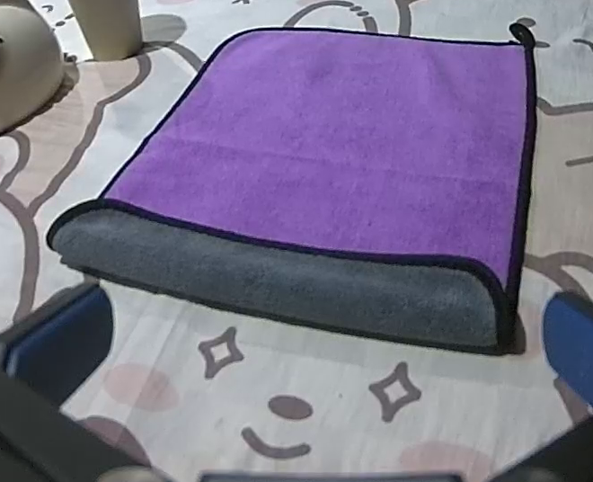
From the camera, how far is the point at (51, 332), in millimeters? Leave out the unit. 110
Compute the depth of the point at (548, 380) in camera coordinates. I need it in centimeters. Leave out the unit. 34.2
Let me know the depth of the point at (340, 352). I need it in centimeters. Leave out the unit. 37.6
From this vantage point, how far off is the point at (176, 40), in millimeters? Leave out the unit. 649
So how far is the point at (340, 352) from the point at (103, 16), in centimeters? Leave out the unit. 40.9
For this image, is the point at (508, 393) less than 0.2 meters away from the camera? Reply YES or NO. NO.
